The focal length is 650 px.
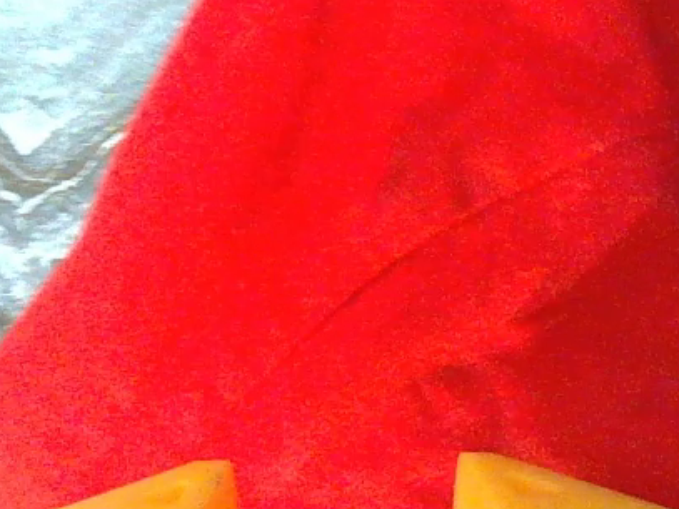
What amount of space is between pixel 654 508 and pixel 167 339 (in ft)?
0.317

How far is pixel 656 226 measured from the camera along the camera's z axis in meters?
0.090

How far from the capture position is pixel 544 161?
97 millimetres

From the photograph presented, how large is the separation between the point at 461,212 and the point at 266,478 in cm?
6.5

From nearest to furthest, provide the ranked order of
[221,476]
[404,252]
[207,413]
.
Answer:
[221,476]
[404,252]
[207,413]

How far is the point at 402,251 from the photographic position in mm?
110

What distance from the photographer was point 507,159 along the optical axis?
10.0 cm

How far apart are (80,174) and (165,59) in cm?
3.7

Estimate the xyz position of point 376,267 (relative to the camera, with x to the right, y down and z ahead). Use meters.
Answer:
(0.006, 0.002, 0.113)

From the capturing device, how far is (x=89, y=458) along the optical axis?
0.152 m

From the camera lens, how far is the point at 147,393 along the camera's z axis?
142 mm

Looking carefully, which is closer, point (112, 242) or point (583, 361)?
point (583, 361)

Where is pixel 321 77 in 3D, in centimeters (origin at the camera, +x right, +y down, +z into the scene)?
(-0.3, -3.1, 11.4)

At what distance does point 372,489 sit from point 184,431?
0.044m

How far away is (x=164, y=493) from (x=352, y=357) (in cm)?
4.4

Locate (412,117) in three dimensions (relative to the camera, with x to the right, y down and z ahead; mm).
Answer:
(12, -22, 107)

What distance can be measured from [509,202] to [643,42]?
0.029 meters

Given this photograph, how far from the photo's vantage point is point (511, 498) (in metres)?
0.076

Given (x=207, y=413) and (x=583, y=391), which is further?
(x=207, y=413)

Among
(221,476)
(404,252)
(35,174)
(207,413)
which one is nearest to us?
(221,476)

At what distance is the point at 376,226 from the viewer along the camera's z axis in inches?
4.43

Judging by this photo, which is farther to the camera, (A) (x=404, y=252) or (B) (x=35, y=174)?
(B) (x=35, y=174)

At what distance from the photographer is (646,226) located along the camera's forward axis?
9.0 cm
